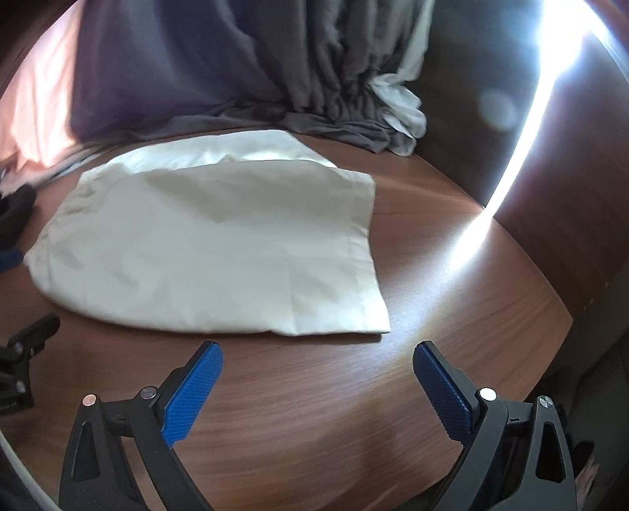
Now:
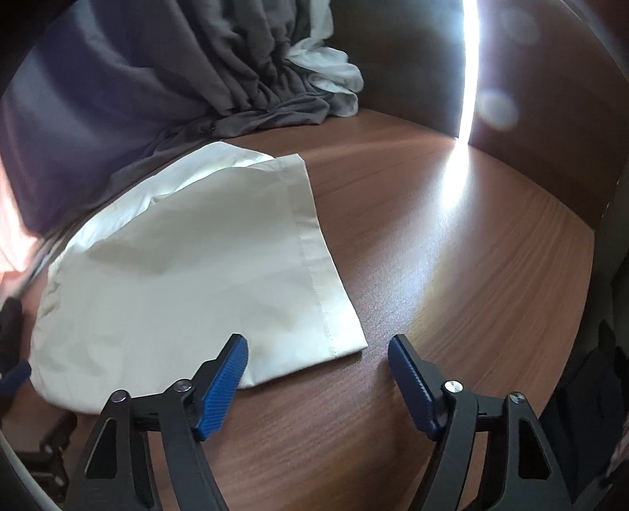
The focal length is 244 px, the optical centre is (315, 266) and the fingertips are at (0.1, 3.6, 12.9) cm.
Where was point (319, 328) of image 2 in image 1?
[358, 308]
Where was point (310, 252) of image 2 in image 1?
[357, 253]
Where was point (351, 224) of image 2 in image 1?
[390, 244]
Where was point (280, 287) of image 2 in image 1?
[328, 269]
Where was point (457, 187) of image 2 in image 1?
[474, 247]
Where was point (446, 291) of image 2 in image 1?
[448, 316]
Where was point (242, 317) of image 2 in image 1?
[288, 282]
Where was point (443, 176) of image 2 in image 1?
[465, 234]
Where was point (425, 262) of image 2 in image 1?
[437, 291]
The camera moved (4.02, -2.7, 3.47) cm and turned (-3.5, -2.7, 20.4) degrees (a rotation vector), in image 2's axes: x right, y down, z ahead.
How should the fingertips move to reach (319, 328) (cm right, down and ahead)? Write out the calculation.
In image 1: (358, 308)
Lens distortion: small
Without the rotation = (358, 308) rotated by (3.5, 2.7, -20.4) degrees = (379, 274)
Disparity in x = 379 - 319 = 60 px
Pixels from centre = 379 - 315 = 64 px
Depth = (focal length * move right - pixels from centre * move ahead) / disparity = (244 * 4.02 - 64 * 3.47) / 60 = (980.88 - 222.08) / 60 = 758.8 / 60 = 12.6 cm
Right of the camera = (x - centre x) * depth / focal length = (319 - 315) * 12.6 / 244 = 0.2 cm
Down from the camera = (y - centre y) * depth / focal length = (328 - 266) * 12.6 / 244 = 3.2 cm
Offset = (right, down, depth) - fingertips = (0.2, 3.2, 12.6) - (0.1, 3.6, 12.9) = (0.1, -0.4, -0.3) cm
Would the fingertips close on that exact spot? yes
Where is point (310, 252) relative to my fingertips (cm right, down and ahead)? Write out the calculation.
In image 1: (357, 253)
Lens distortion: small
Without the rotation = (357, 253) rotated by (3.5, 2.7, -20.4) degrees = (359, 222)
Disparity in x = 359 - 310 = 49 px
Pixels from centre = 359 - 315 = 44 px
Depth = (focal length * move right - pixels from centre * move ahead) / disparity = (244 * 4.02 - 44 * 3.47) / 49 = (980.88 - 152.68) / 49 = 828.2 / 49 = 16.9 cm
Right of the camera = (x - centre x) * depth / focal length = (310 - 315) * 16.9 / 244 = -0.3 cm
Down from the camera = (y - centre y) * depth / focal length = (252 - 266) * 16.9 / 244 = -1.0 cm
Offset = (right, down, depth) - fingertips = (-0.3, -1.0, 16.9) - (0.1, 3.6, 12.9) = (-0.4, -4.6, 4.0) cm
Would the fingertips close on that exact spot? no
